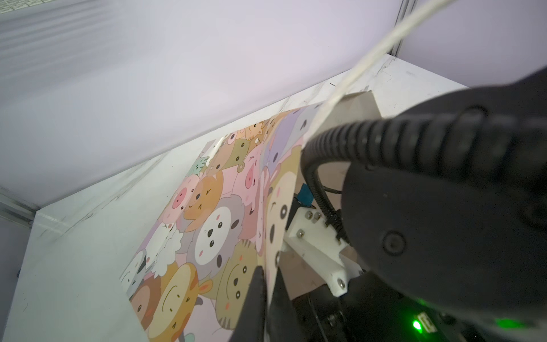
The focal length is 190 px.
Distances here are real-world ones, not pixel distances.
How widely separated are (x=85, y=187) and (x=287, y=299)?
0.621 meters

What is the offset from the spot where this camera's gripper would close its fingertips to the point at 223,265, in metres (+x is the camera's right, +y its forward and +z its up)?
(-0.036, 0.065, -0.024)

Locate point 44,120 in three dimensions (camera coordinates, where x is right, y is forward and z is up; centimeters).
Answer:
(-44.3, 37.8, 8.9)

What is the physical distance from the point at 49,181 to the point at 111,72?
292mm

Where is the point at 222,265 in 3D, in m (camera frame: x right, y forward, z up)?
(-0.038, 0.160, -0.075)

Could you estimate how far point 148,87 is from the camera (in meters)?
0.430

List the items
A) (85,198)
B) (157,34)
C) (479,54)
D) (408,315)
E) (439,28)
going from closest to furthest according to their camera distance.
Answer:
1. (408,315)
2. (157,34)
3. (85,198)
4. (479,54)
5. (439,28)

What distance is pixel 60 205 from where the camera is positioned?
442mm

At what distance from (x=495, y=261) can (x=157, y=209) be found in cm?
46.6

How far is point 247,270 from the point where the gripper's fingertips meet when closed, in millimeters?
50

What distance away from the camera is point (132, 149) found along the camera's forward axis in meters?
0.494

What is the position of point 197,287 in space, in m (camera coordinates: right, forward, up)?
(-0.062, 0.170, -0.099)

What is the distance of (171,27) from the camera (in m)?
0.389

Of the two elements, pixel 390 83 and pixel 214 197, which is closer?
pixel 214 197

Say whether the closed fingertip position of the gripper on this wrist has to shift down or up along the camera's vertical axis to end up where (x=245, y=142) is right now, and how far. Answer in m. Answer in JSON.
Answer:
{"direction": "up", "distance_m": 0.079}

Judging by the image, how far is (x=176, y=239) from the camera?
0.773 ft

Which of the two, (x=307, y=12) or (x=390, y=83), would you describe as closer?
(x=307, y=12)

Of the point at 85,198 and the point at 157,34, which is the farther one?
the point at 85,198

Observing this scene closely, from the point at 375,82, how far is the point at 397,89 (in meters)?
0.066

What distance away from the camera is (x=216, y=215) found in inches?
7.93

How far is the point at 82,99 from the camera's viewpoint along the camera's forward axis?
1.274ft

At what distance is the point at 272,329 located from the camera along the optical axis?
6.2 centimetres

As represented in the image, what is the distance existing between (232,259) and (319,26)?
61.1cm

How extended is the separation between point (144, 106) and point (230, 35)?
25.2cm

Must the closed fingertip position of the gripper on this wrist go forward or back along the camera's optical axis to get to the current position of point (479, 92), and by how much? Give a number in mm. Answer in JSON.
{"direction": "back", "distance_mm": 38}

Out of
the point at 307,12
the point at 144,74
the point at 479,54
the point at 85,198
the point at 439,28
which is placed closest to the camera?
the point at 144,74

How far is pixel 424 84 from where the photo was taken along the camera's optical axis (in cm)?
56.1
